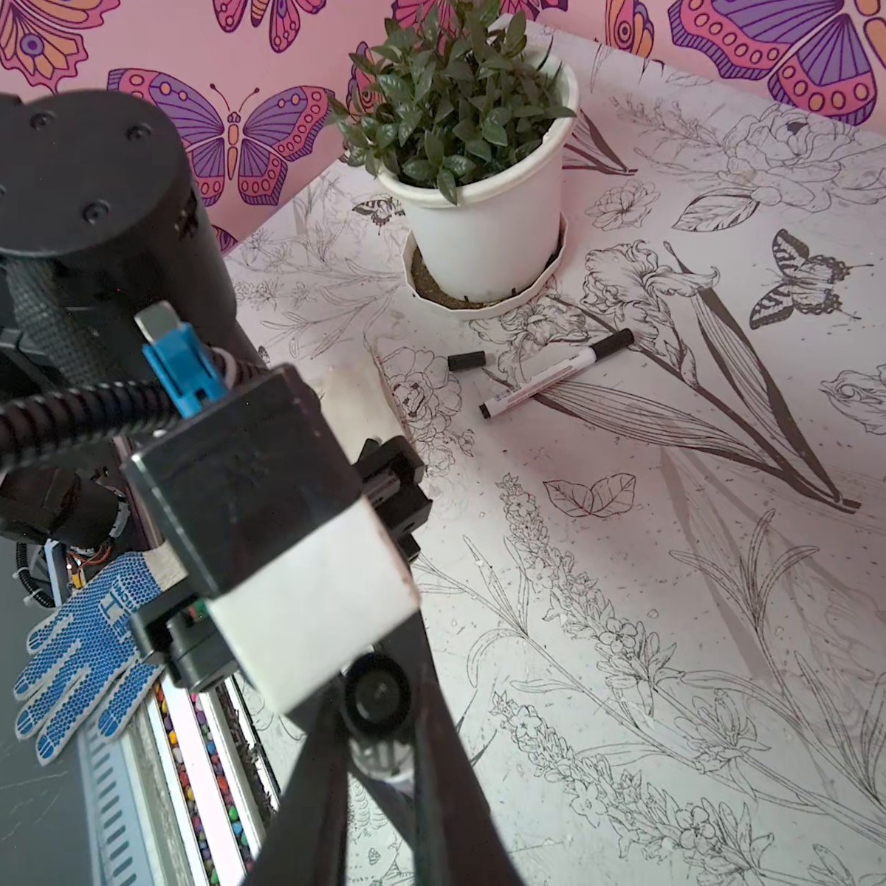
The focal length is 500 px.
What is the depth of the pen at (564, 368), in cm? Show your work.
Real span ≈ 13.9 cm
Edge pixels: (481, 412), (632, 333)
Span in the image = √((632 − 481)² + (412 − 333)²) = 170 px
Depth = focal length × real span ÷ span in the image = 500 × 13.9 ÷ 170 = 40.9 cm
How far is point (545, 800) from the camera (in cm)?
31.7
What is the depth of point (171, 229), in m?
0.129
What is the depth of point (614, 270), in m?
0.461
